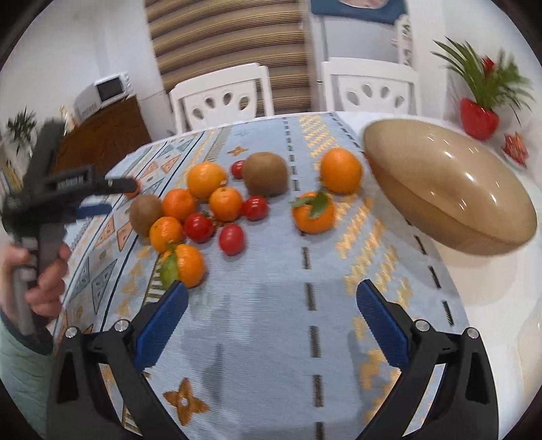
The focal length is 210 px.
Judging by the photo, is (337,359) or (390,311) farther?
(337,359)

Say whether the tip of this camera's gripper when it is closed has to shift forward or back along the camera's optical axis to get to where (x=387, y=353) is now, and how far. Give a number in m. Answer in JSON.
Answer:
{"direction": "back", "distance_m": 0.062}

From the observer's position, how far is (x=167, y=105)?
1.537 meters

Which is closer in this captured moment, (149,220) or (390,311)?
(390,311)

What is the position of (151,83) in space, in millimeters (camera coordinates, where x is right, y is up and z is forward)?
(-1109, 1297, 1353)

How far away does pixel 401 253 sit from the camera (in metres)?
0.180

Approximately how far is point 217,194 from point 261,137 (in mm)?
249

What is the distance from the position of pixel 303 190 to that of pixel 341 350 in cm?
20.1

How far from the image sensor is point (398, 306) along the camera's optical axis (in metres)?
0.078

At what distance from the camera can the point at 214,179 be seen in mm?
254

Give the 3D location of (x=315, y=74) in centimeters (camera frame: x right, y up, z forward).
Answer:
(24.7, 85.9, 95.9)

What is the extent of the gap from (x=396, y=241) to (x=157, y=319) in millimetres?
216

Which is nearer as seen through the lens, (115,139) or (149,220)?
(149,220)

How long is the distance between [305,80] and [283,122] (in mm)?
1324

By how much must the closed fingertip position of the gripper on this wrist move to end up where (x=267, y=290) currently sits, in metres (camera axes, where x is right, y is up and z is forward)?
(-0.005, -0.022, 0.050)

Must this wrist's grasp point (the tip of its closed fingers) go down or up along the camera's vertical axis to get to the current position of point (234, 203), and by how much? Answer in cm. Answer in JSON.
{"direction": "up", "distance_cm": 6.0}

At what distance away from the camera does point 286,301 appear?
0.554 ft

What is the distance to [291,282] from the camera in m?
0.182

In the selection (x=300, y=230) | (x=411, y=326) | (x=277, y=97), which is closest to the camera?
(x=411, y=326)

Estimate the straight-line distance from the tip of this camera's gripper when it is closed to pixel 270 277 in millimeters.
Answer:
61

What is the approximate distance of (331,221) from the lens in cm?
20.2

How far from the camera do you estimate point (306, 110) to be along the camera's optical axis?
1.586m

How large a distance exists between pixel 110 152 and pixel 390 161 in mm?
1674

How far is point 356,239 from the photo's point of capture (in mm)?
203

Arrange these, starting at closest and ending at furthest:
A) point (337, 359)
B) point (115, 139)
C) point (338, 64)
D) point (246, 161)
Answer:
point (337, 359) → point (246, 161) → point (338, 64) → point (115, 139)

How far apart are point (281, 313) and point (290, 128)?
410 mm

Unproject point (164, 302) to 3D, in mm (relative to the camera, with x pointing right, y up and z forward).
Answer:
(-50, -36, 83)
